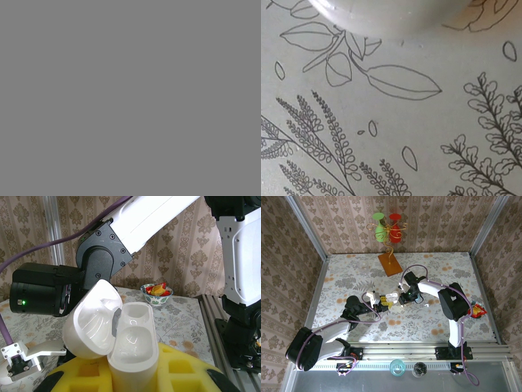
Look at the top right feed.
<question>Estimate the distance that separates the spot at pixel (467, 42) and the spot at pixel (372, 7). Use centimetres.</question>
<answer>2.6 centimetres</answer>
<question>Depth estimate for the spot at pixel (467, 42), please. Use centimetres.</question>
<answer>8.5 centimetres</answer>
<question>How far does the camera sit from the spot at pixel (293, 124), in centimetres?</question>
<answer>10.7 centimetres</answer>
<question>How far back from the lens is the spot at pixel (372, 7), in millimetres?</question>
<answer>72 millimetres</answer>
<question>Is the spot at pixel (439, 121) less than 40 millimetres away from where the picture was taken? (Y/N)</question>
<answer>N</answer>
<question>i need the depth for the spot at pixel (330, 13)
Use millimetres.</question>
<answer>78 millimetres</answer>
